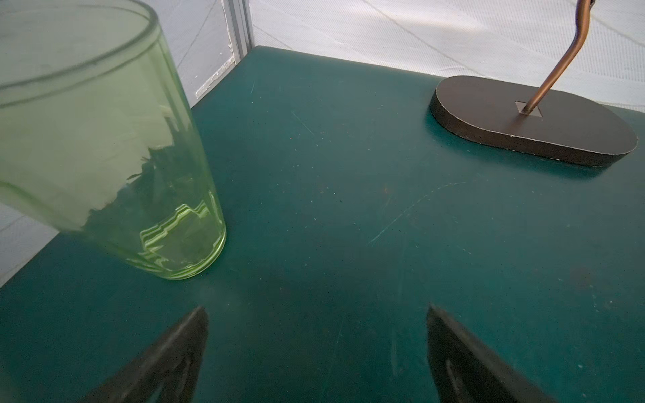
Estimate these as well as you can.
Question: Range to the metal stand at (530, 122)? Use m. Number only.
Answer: 0.262

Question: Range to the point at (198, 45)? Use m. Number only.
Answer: 0.355

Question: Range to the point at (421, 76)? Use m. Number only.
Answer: 0.362

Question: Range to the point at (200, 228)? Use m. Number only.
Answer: 0.142

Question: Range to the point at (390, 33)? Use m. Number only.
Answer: 0.357

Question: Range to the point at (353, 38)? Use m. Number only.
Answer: 0.376

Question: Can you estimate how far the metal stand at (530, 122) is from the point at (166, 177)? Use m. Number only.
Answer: 0.361

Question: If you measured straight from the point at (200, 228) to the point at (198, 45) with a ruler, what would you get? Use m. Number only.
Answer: 0.343

